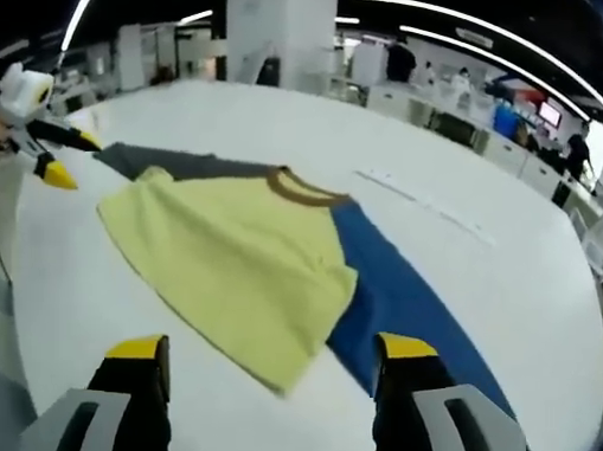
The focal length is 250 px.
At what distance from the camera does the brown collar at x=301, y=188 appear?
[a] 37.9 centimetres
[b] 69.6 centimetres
a
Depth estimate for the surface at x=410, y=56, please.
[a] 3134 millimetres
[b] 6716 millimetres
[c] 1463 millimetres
a
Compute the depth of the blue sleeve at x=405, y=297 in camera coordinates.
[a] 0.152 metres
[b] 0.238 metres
b
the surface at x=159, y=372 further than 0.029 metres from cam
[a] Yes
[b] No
a
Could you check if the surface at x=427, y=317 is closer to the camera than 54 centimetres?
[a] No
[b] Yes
b
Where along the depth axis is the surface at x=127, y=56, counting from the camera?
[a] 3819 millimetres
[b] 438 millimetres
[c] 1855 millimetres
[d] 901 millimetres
a
